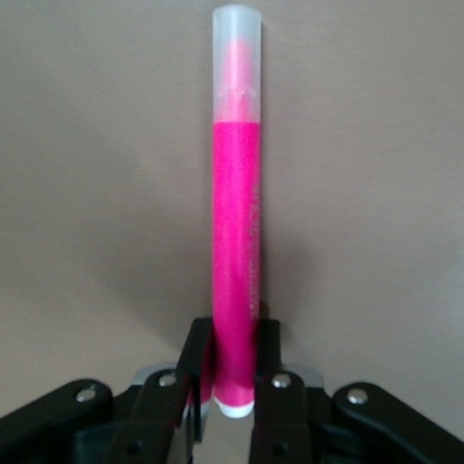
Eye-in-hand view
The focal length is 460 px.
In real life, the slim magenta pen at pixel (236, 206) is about 13 cm long.
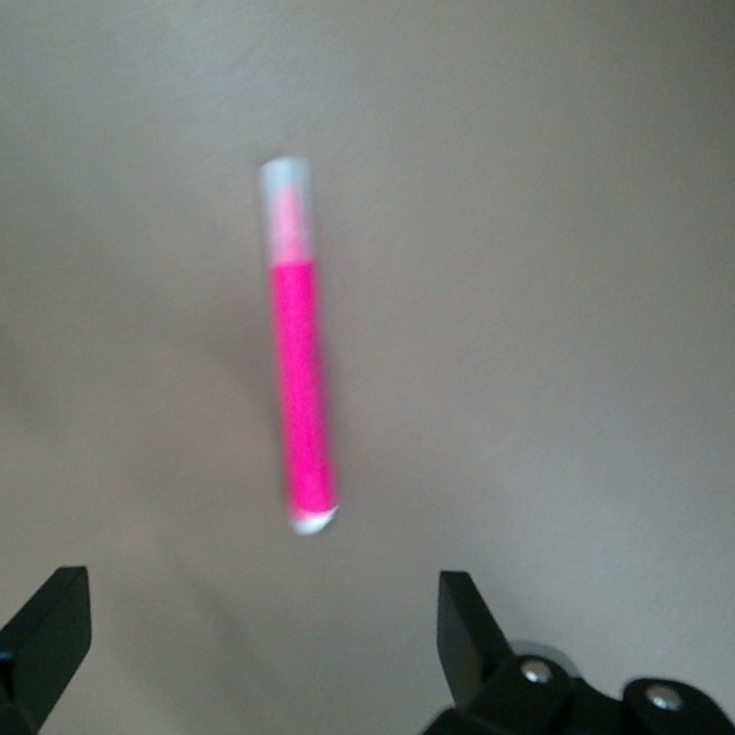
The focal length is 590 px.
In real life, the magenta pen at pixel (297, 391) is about 13 cm long.
